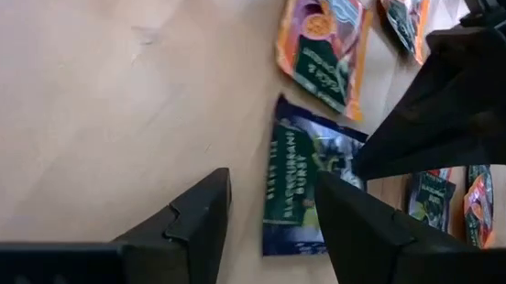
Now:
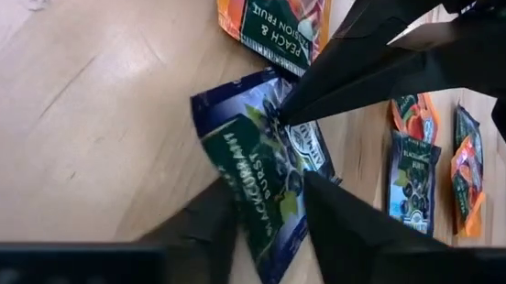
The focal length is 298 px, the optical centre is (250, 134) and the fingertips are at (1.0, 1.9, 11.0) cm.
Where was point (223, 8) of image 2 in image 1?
[280, 48]
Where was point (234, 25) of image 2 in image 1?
[288, 63]
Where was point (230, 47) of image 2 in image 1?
[284, 80]
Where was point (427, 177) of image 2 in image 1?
[442, 211]
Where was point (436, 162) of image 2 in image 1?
[451, 198]
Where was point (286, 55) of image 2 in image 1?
[327, 90]
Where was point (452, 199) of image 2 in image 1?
[464, 235]
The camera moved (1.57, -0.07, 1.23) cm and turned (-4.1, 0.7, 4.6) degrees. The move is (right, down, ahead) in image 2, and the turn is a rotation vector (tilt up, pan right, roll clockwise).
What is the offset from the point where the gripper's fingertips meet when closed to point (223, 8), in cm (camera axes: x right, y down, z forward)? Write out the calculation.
Match in image 1: (280, 48)
Lens distortion: small
Without the rotation = (280, 48) rotated by (4.1, -0.7, -4.6) degrees = (269, 22)
Disparity in x = 269 - 223 = 46 px
Pixels from centre = 269 - 250 = 19 px
Depth = (focal length × move right - pixels from centre × move ahead) / disparity = (298 × 1.57 - 19 × 1.23) / 46 = (467.86 - 23.37) / 46 = 444.49 / 46 = 9.7 cm
Right of the camera = (x - centre x) × depth / focal length = (223 - 250) × 9.7 / 298 = -0.9 cm
Down from the camera = (y - centre y) × depth / focal length = (8 - 134) × 9.7 / 298 = -4.1 cm
From the fingertips = (right, down, depth) - fingertips = (-0.9, -4.1, 9.7) - (1.0, 1.9, 11.0) = (-1.9, -6.0, -1.3) cm
Between the fingers? no
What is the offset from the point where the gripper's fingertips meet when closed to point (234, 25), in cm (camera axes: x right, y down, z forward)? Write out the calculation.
Match in image 1: (288, 63)
Lens distortion: small
Without the rotation = (288, 63) rotated by (4.1, -0.7, -4.6) degrees = (278, 37)
Disparity in x = 278 - 234 = 44 px
Pixels from centre = 278 - 250 = 28 px
Depth = (focal length × move right - pixels from centre × move ahead) / disparity = (298 × 1.57 - 28 × 1.23) / 44 = (467.86 - 34.44) / 44 = 433.42 / 44 = 9.9 cm
Right of the camera = (x - centre x) × depth / focal length = (234 - 250) × 9.9 / 298 = -0.5 cm
Down from the camera = (y - centre y) × depth / focal length = (25 - 134) × 9.9 / 298 = -3.6 cm
From the fingertips = (right, down, depth) - fingertips = (-0.5, -3.6, 9.9) - (1.0, 1.9, 11.0) = (-1.5, -5.5, -1.1) cm
Between the fingers? no
